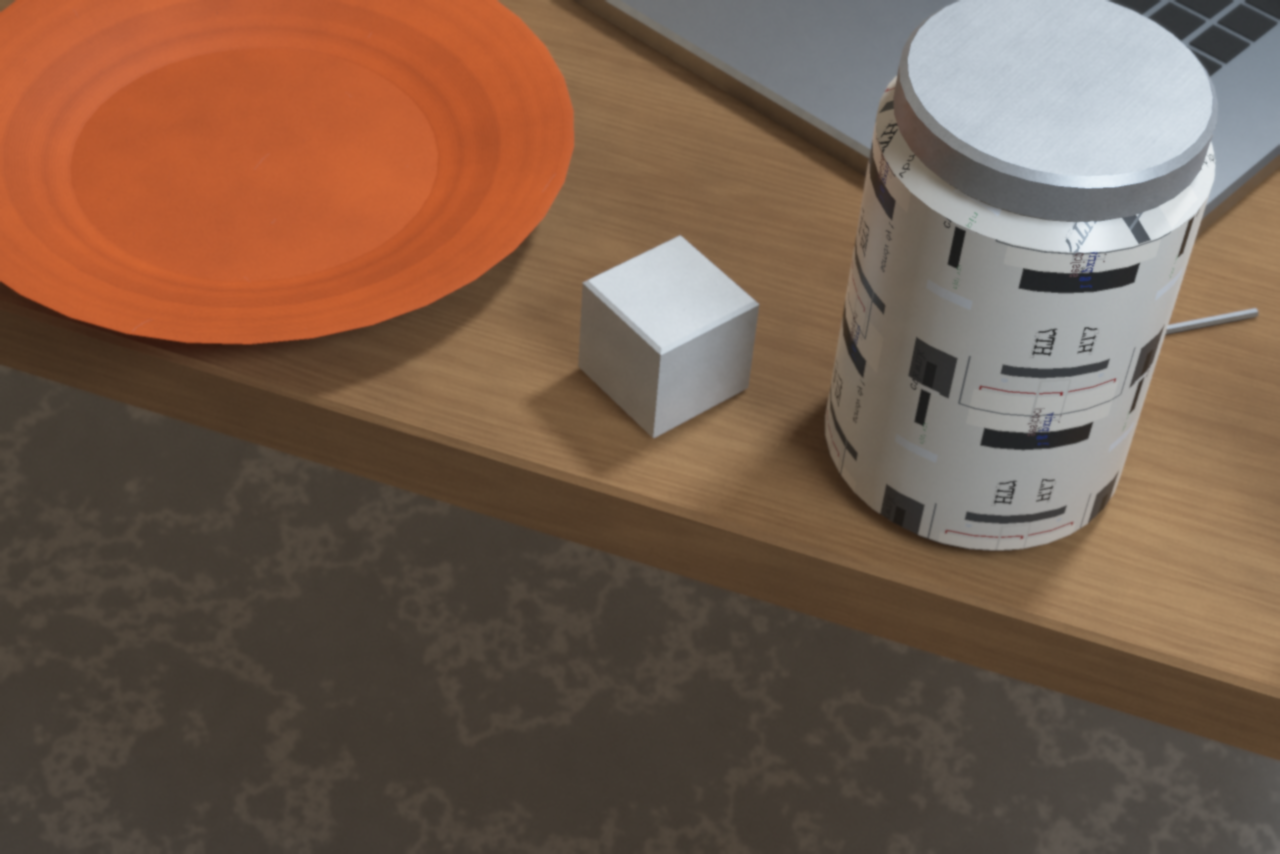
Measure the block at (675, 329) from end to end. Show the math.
True size ≈ 5.6 cm
Edge pixels: (589, 375), (744, 293)
Apparent size = √((744 - 589)² + (375 - 293)²) = 175 px
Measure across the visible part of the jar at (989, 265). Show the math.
True size ≈ 8.7 cm
Edge pixels: (855, 243), (1176, 297)
Apparent size = √((1176 - 855)² + (297 - 243)²) = 326 px
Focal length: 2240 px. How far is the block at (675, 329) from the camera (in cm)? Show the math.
Distance = focal length × true size / apparent size = 2240 × 5.6 / 175 = 71.7 cm
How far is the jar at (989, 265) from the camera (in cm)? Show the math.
Distance = focal length × true size / apparent size = 2240 × 8.7 / 326 = 59.8 cm
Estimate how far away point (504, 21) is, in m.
0.78
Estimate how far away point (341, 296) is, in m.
0.69
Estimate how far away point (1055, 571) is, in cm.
64.7
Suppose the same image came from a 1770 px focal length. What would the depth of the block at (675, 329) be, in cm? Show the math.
Distance = focal length × true size / apparent size = 1770 × 5.6 / 175 = 56.6 cm
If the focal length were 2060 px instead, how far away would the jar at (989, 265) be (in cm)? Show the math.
Distance = focal length × true size / apparent size = 2060 × 8.7 / 326 = 55.0 cm
